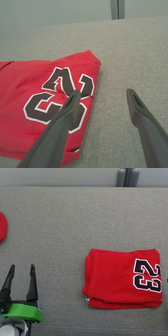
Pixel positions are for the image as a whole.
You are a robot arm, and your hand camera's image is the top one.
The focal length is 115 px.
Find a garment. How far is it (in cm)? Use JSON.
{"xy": [8, 93], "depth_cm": 17.2}
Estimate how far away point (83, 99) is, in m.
0.16
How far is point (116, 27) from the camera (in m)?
0.33
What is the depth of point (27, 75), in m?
0.18
